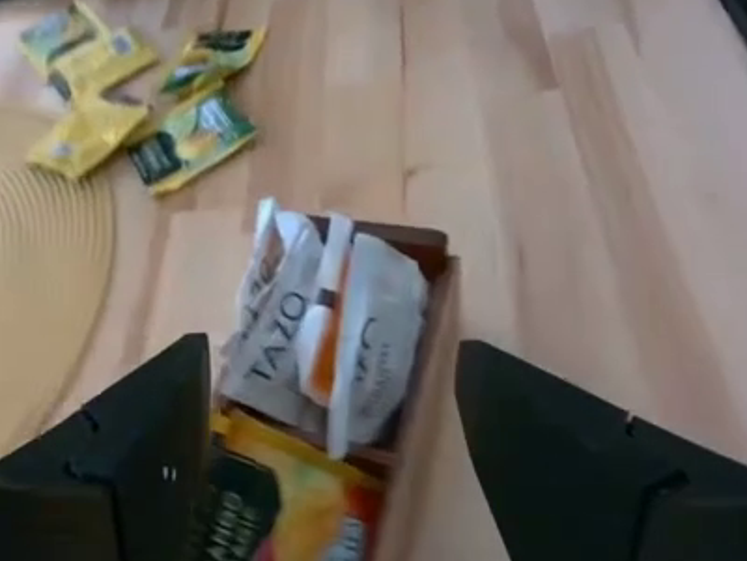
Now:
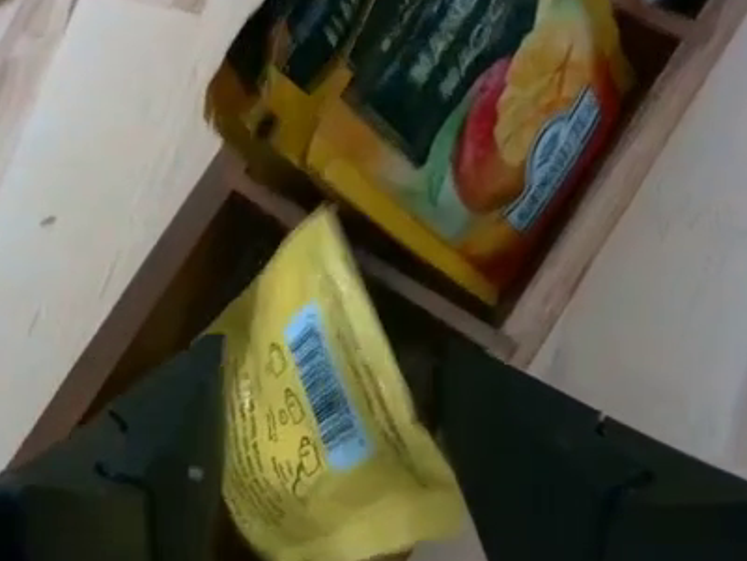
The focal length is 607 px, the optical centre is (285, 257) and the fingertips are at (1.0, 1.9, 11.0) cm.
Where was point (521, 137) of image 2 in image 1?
out of view
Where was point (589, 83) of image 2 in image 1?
[345, 511]
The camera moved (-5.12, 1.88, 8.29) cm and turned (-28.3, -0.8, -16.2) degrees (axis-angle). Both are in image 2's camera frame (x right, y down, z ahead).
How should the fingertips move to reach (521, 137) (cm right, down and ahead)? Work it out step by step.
Match in image 1: out of view, so can't triangulate
Depth by eye ≈ 11.6 cm
Right of the camera = (x - centre x) · depth / focal length = (521 - 285) · 11.6 / 607 = 4.5 cm
Down from the camera = (y - centre y) · depth / focal length = (137 - 257) · 11.6 / 607 = -2.3 cm
From the fingertips = (right, down, depth) - fingertips = (4.5, -2.3, 11.6) - (1.0, 1.9, 11.0) = (3.5, -4.2, 0.6) cm
Between the fingers? no
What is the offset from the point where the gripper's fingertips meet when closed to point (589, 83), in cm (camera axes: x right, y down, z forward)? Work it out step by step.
Match in image 1: (345, 511)
Lens distortion: small
Without the rotation = (345, 511) rotated by (28.3, 0.8, 16.2) degrees = (322, 209)
Disparity in x = 322 - 589 = -267 px
Pixels from centre = 322 - 285 = 37 px
Depth = (focal length · move right - pixels from centre · move ahead) / disparity = (607 · (-5.12) - 37 · 8.29) / (-267) = (-3107.84 - 306.73) / (-267) = -3414.57 / (-267) = 12.8 cm
Right of the camera = (x - centre x) · depth / focal length = (589 - 285) · 12.8 / 607 = 6.4 cm
Down from the camera = (y - centre y) · depth / focal length = (83 - 257) · 12.8 / 607 = -3.7 cm
From the fingertips = (right, down, depth) - fingertips = (6.4, -3.7, 12.8) - (1.0, 1.9, 11.0) = (5.4, -5.6, 1.8) cm
Between the fingers? no
